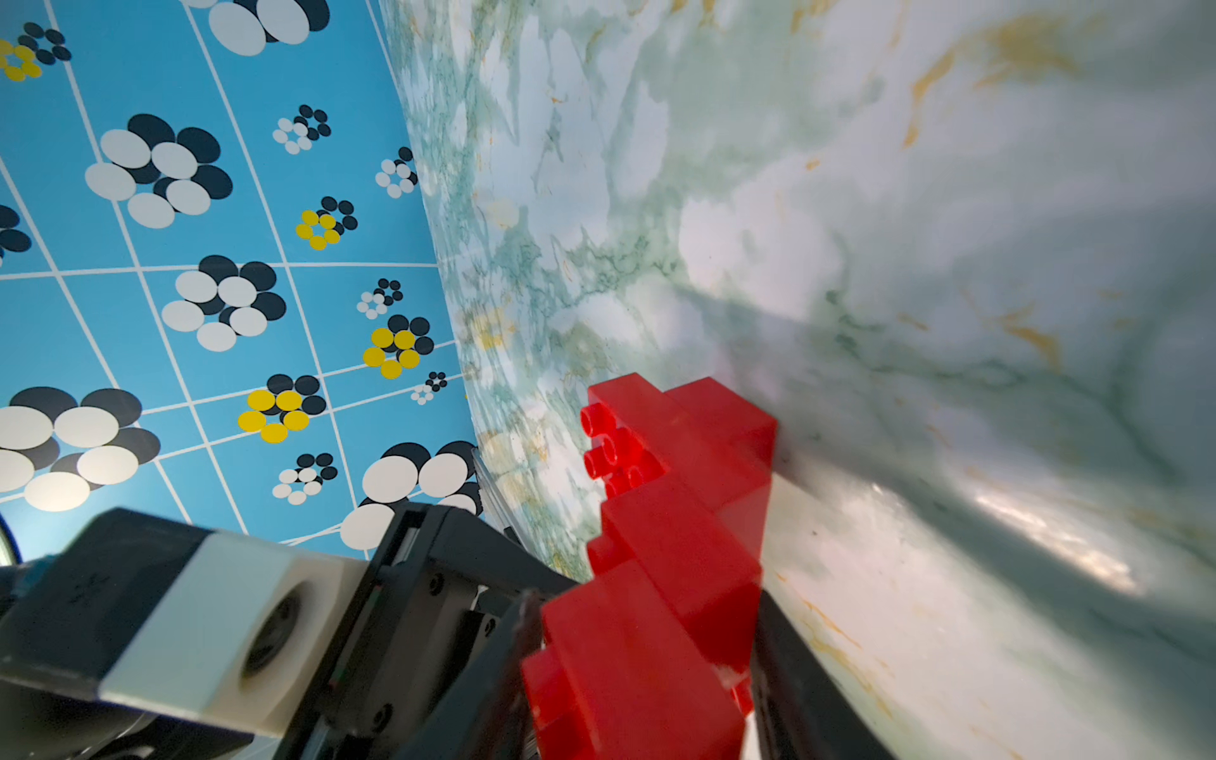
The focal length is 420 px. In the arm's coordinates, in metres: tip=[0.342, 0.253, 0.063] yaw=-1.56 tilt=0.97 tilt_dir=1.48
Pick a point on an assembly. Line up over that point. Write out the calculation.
Assembly: at (672, 540)
Where the gripper would land: (789, 516)
Offset right in the picture ~ 0.008 m (measured in the arm's xy plane; from this camera angle, the point appears left of the landing spot)
Offset up in the picture ~ 0.024 m (measured in the arm's xy plane; from this camera angle, the point appears below the landing spot)
Picture right, in the arm's axes = (cos(yaw), sin(yaw)) = (cos(-1.56), sin(-1.56)) = (0.011, -1.000)
Picture up, in the arm's axes = (-sin(yaw), cos(yaw)) = (1.000, 0.011)
Move = offset right * picture right + offset up * picture up = 0.008 * (0.011, -1.000) + 0.024 * (1.000, 0.011) = (0.024, -0.008) m
Target = tip + move = (0.342, 0.253) + (0.024, -0.008) = (0.366, 0.245) m
Length of the move = sqrt(0.024**2 + (-0.008)**2) = 0.025 m
Lined up already (within 0.02 m)? 0.025 >= 0.02, so no
